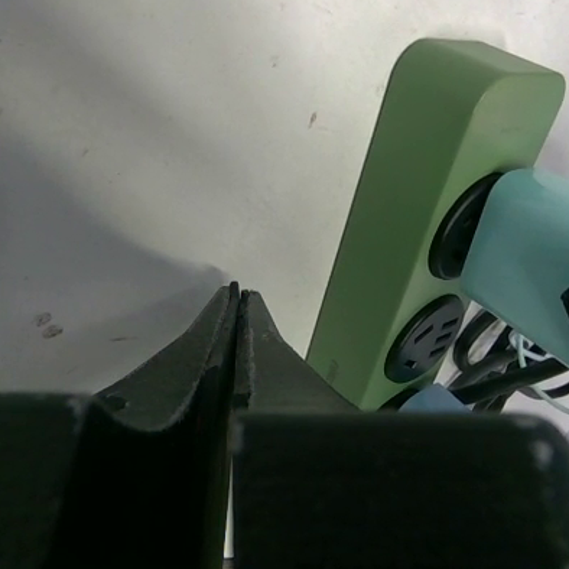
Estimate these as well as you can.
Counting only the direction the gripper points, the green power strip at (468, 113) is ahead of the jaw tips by 1.3 in.
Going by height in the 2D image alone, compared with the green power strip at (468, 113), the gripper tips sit lower.
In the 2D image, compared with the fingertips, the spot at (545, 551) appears lower.
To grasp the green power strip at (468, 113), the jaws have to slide right.
